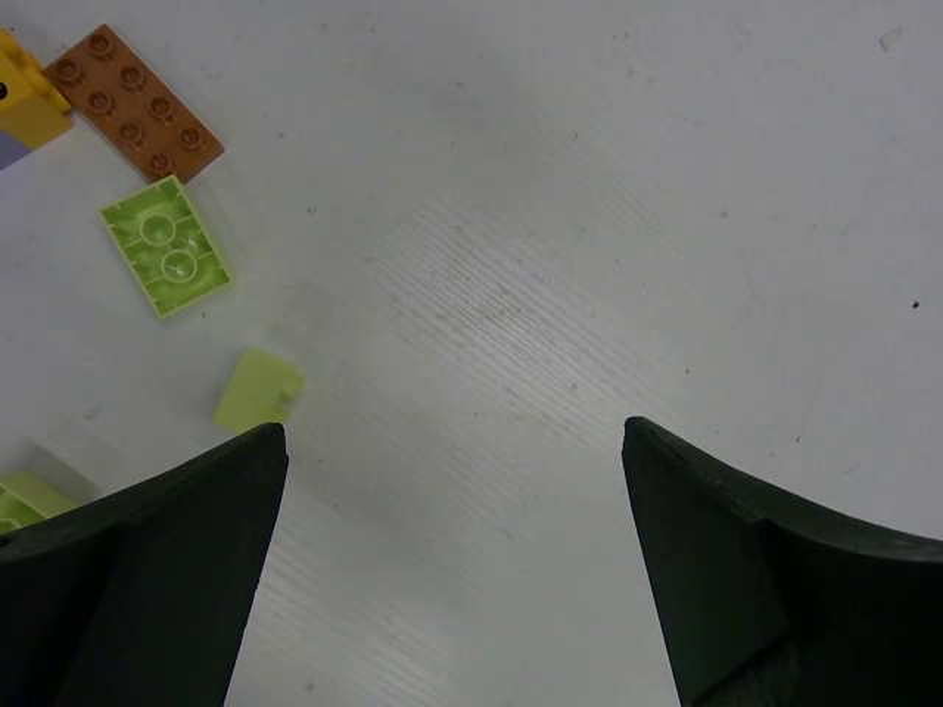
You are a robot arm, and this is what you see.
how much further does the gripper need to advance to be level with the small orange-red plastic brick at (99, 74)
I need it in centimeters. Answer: about 15.4 cm
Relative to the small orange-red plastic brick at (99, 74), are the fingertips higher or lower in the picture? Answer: lower
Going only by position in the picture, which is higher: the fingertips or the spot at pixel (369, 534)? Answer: the fingertips
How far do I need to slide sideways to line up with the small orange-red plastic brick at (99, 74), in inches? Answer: 5.7 in to the left
